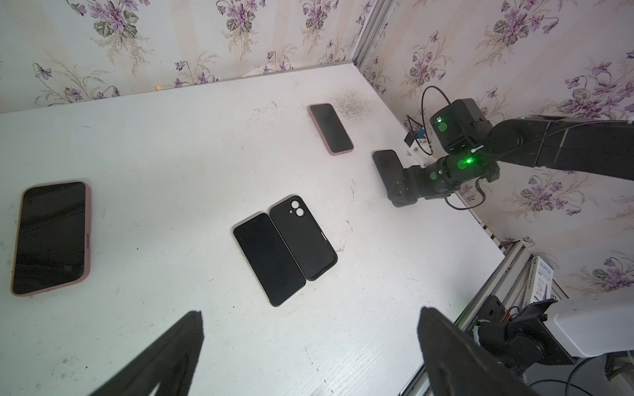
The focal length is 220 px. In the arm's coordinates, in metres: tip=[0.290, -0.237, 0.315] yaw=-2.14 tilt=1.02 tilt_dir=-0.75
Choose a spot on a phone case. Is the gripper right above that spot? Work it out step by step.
Phone case: pixel (311, 249)
Going straight down, the gripper lands at: (257, 330)
Gap right in the image ≈ 0.084 m
Gap up in the image ≈ 0.126 m
Image right, in the arm's axes = (cos(yaw), sin(yaw)) = (cos(-2.14), sin(-2.14)) = (-0.539, -0.842)
Image up, in the arm's axes = (-sin(yaw), cos(yaw)) = (0.842, -0.539)
Move = gap right · image right + gap up · image up = 0.084 · (-0.539, -0.842) + 0.126 · (0.842, -0.539) = (0.061, -0.139) m
Goal = tip + move = (0.290, -0.237) + (0.061, -0.139) = (0.351, -0.376) m
Length of the move = √(0.061² + (-0.139)²) = 0.152 m
Lined up (within 0.02 m)? 0.152 ≥ 0.02, so no
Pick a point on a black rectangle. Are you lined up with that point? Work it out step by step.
Black rectangle: pixel (263, 245)
Going straight down, the gripper lands at: (257, 330)
Gap right in the image ≈ -0.007 m (measured in the arm's xy plane; from this camera angle, the point appears right of the landing spot)
Gap up in the image ≈ 0.125 m
Image right, in the arm's axes = (cos(yaw), sin(yaw)) = (cos(-2.14), sin(-2.14)) = (-0.539, -0.842)
Image up, in the arm's axes = (-sin(yaw), cos(yaw)) = (0.842, -0.539)
Move = gap right · image right + gap up · image up = -0.007 · (-0.539, -0.842) + 0.125 · (0.842, -0.539) = (0.109, -0.061) m
Goal = tip + move = (0.290, -0.237) + (0.109, -0.061) = (0.399, -0.298) m
Length of the move = √(0.109² + (-0.061)²) = 0.125 m
Lined up (within 0.02 m)? 0.125 ≥ 0.02, so no
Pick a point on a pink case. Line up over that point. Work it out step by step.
Pink case: pixel (89, 207)
Going straight down, the gripper lands at: (257, 330)
Gap right in the image ≈ -0.281 m
Gap up in the image ≈ 0.156 m
Image right, in the arm's axes = (cos(yaw), sin(yaw)) = (cos(-2.14), sin(-2.14)) = (-0.539, -0.842)
Image up, in the arm's axes = (-sin(yaw), cos(yaw)) = (0.842, -0.539)
Move = gap right · image right + gap up · image up = -0.281 · (-0.539, -0.842) + 0.156 · (0.842, -0.539) = (0.283, 0.153) m
Goal = tip + move = (0.290, -0.237) + (0.283, 0.153) = (0.573, -0.084) m
Length of the move = √(0.283² + 0.153²) = 0.322 m
Already lined up (within 0.02 m)? 0.322 ≥ 0.02, so no
